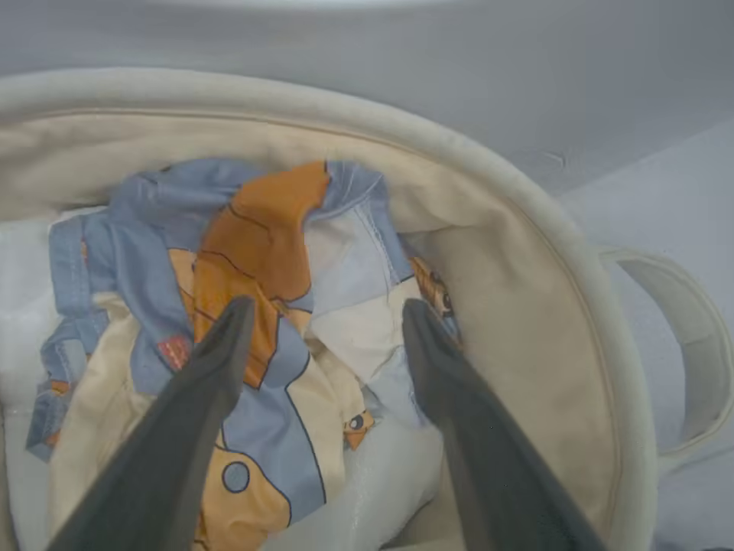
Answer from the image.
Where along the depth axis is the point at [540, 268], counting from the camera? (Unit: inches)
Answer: Roughly 5.7 in.
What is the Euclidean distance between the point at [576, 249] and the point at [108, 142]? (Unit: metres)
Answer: It's about 0.167 m.
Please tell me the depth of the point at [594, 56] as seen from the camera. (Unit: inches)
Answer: Somewhere near 5.9 in.
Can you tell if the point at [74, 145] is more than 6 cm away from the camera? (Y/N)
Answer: Y
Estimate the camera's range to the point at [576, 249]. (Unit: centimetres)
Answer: Looks like 13.5 cm.
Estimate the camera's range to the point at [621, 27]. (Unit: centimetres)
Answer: About 13.5 cm from the camera.
